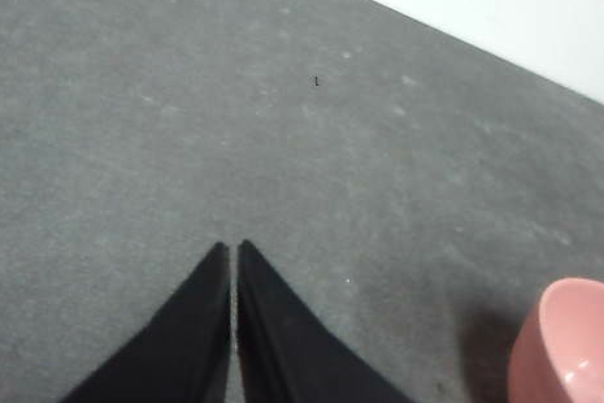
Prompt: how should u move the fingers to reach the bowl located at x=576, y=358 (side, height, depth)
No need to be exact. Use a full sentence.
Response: Relative to the gripper's fingertips, the bowl located at x=576, y=358 is positioned 167 millimetres to the right, 142 millimetres down and 127 millimetres forward.

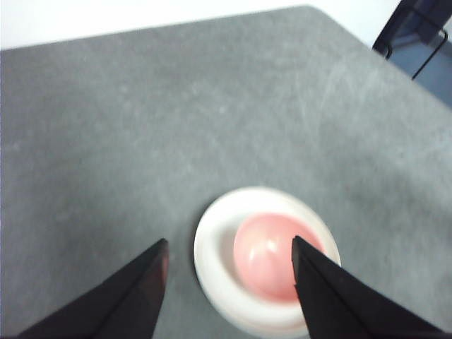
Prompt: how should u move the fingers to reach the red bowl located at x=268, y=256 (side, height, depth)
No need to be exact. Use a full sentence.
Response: Relative to the gripper's fingertips, the red bowl located at x=268, y=256 is positioned 49 millimetres to the right, 195 millimetres down and 267 millimetres forward.

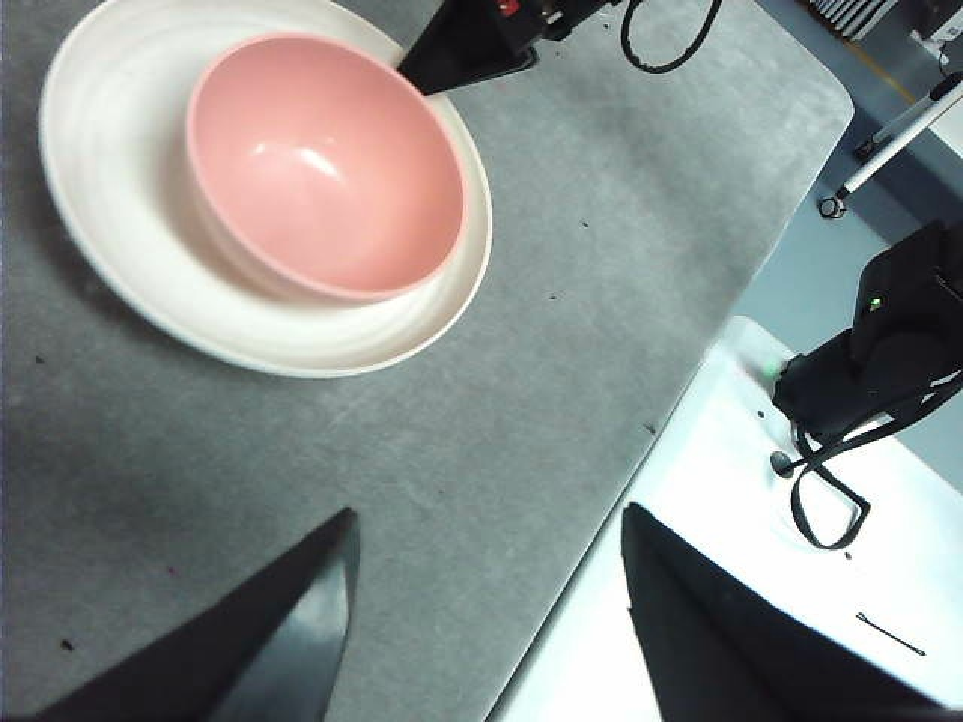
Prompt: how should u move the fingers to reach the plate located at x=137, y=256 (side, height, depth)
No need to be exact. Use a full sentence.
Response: Relative to the gripper's fingertips, the plate is positioned 164 millimetres to the left, 6 millimetres up and 207 millimetres forward.

